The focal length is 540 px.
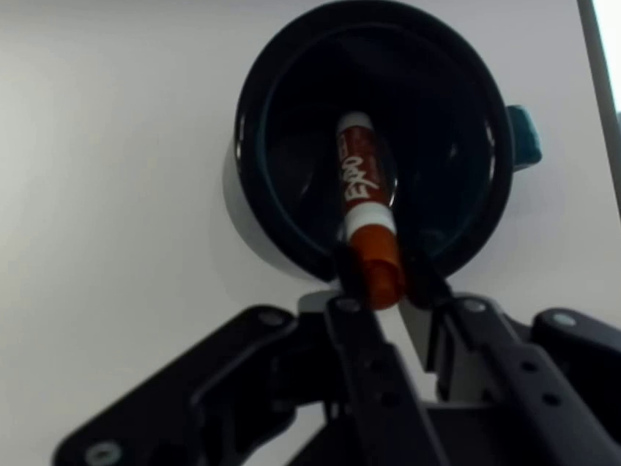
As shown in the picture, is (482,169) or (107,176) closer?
(482,169)

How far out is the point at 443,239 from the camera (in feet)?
0.639

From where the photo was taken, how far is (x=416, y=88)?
0.698 feet

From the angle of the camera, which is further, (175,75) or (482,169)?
(175,75)

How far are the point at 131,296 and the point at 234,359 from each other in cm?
16.0

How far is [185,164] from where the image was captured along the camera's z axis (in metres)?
0.260

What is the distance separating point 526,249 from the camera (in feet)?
0.997

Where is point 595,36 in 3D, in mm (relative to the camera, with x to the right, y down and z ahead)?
(169, -117, 329)

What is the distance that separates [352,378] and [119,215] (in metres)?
0.187

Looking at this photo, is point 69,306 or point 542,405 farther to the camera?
point 69,306

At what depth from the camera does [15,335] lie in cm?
23.5

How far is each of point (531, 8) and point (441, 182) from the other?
0.168m

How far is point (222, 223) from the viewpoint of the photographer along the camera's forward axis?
0.263 meters

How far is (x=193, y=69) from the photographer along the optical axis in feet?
0.870

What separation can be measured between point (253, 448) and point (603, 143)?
0.956ft

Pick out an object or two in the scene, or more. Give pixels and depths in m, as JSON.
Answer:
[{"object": "marker", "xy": [362, 170], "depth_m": 0.199}]

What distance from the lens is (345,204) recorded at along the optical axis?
19.1 centimetres

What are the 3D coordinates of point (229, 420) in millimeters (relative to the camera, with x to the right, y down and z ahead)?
(-16, 36, 102)
